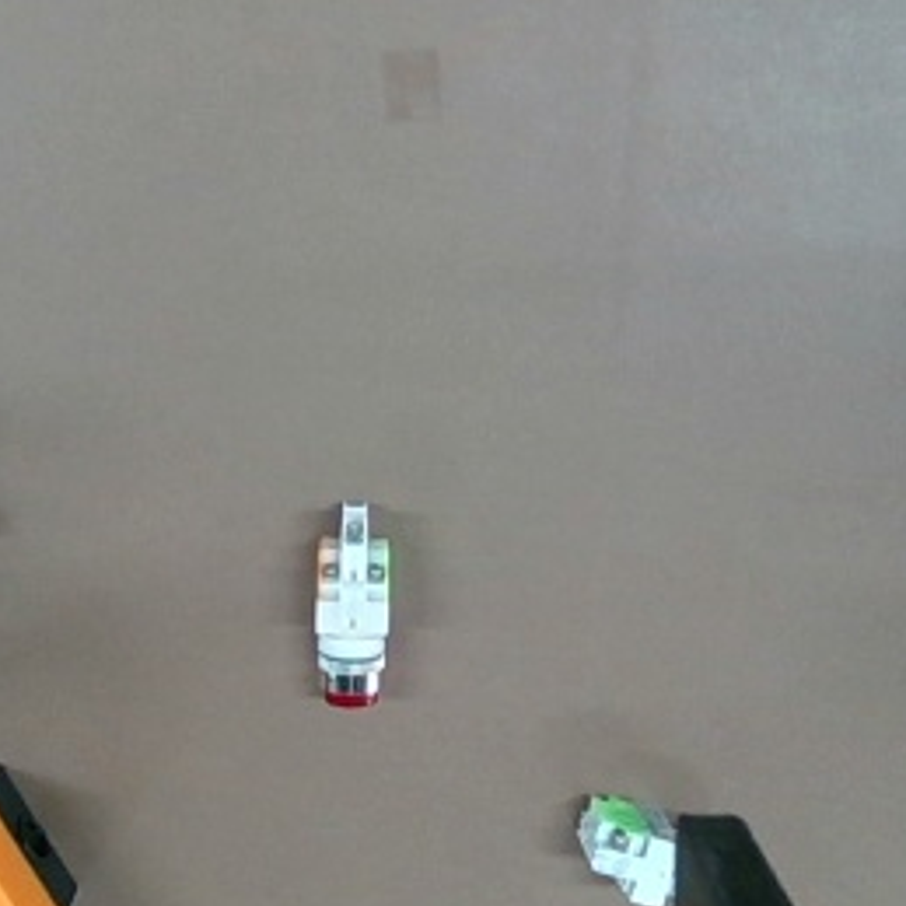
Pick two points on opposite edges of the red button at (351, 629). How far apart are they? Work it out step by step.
Physical span ≈ 8.4 cm
Edge pixels: (351, 505), (351, 708)
Span in the image = 708 - 505 = 203 px
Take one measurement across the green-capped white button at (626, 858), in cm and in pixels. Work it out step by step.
Physical span ≈ 3.9 cm
Edge pixels: (626, 799), (626, 893)
Span in the image = 893 - 799 = 94 px
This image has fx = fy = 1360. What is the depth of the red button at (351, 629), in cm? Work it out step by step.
Distance = focal length * physical span / span in the image = 1360 * 8.4 / 203 = 56.3 cm
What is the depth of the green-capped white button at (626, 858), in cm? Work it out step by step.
Distance = focal length * physical span / span in the image = 1360 * 3.9 / 94 = 56.4 cm
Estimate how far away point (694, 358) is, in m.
0.58
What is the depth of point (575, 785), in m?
0.60
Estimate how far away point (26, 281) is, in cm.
57.6
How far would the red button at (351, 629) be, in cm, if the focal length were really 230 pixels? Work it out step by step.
Distance = focal length * physical span / span in the image = 230 * 8.4 / 203 = 9.5 cm
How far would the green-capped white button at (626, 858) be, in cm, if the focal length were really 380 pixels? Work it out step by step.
Distance = focal length * physical span / span in the image = 380 * 3.9 / 94 = 15.8 cm
